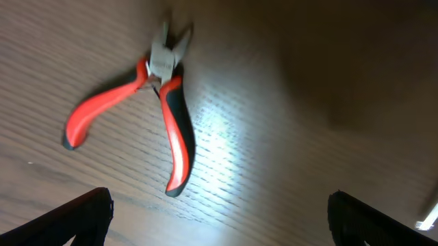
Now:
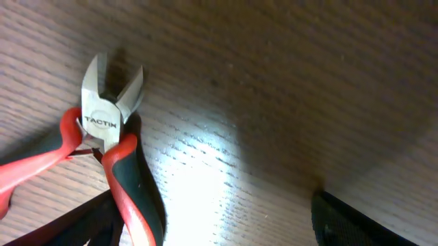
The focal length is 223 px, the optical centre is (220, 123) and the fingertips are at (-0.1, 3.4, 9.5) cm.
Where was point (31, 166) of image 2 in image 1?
[114, 95]
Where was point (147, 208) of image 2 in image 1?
[184, 131]
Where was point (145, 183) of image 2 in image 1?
[183, 113]
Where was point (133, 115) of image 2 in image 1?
[179, 63]
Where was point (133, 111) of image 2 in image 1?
[181, 59]
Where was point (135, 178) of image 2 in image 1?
[178, 107]
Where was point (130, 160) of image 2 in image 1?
[176, 93]
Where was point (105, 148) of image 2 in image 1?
[161, 83]
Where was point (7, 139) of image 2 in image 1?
[93, 83]
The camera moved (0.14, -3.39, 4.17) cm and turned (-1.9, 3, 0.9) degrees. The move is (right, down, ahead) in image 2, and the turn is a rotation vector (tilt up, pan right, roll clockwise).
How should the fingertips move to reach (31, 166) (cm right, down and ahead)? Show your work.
Match in image 1: (114, 95)
Lens distortion: small
With the camera's turn undone = (114, 95) rotated by (1.9, -3, -0.9) degrees = (98, 88)
Parallax in y = 88 - 166 = -78 px
Pixels from centre = 88 - 123 = -35 px
Depth = (focal length * move down - pixels from centre * move ahead) / parallax = (223 * (-3.39) - (-35) * 4.17) / (-78) = (-755.97 - (-145.95)) / (-78) = -610.02 / (-78) = 7.8 cm
Right of the camera ≈ -6.8 cm
Down from the camera ≈ 1.5 cm
From the fingertips = (right, down, depth) - fingertips = (-6.8, 1.5, 7.8) - (-0.1, 3.4, 9.5) = (-6.7, -1.9, -1.7) cm
Between the fingers? no
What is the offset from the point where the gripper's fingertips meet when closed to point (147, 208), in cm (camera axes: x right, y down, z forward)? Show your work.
Match in image 1: (184, 131)
Lens distortion: small
With the camera's turn undone = (184, 131) rotated by (1.9, -3, -0.9) degrees = (172, 124)
Parallax in y = 124 - 208 = -84 px
Pixels from centre = 124 - 123 = 1 px
Depth = (focal length * move down - pixels from centre * move ahead) / parallax = (223 * (-3.39) - 1 * 4.17) / (-84) = (-755.97 - 4.17) / (-84) = -760.14 / (-84) = 9.0 cm
Right of the camera = (x - centre x) * depth / focal length = (147 - 220) * 9.0 / 223 = -2.9 cm
Down from the camera = (y - centre y) * depth / focal length = (208 - 123) * 9.0 / 223 = 3.4 cm
From the fingertips = (right, down, depth) - fingertips = (-2.9, 3.4, 9.0) - (-0.1, 3.4, 9.5) = (-2.8, 0.0, -0.5) cm
Between the fingers? maybe
